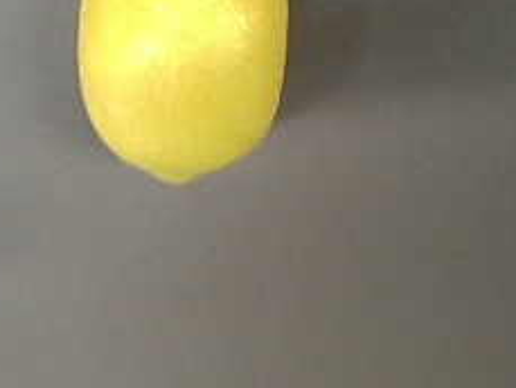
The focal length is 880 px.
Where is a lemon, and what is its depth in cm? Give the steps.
Position in the image: (183, 30)
Edges: (77, 27), (287, 27)
Span in the image = 287 - 77 = 210 px
Actual span ≈ 6.0 cm
Distance from the camera = focal length · actual span / span in the image = 880 · 6.0 / 210 = 25.1 cm
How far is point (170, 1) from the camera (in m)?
0.23
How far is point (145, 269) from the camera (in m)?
0.33
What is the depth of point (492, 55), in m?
0.29
